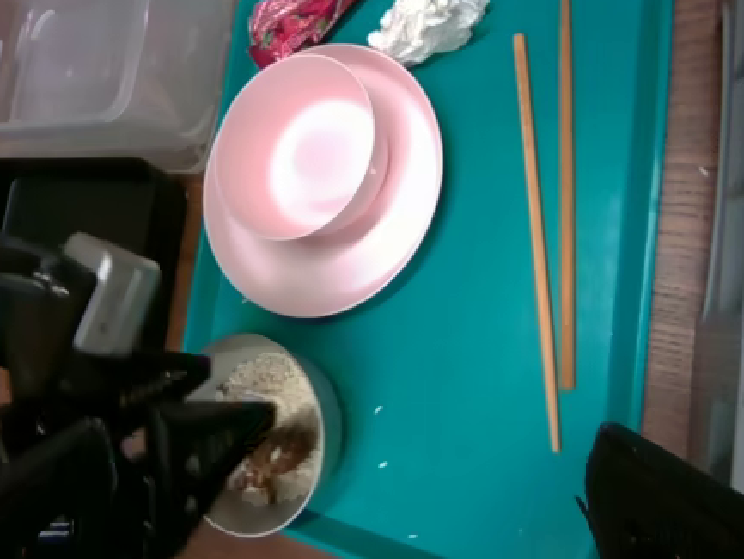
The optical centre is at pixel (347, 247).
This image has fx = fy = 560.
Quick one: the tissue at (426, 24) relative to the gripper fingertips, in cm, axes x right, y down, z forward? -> [4.9, -17.1, 24.7]
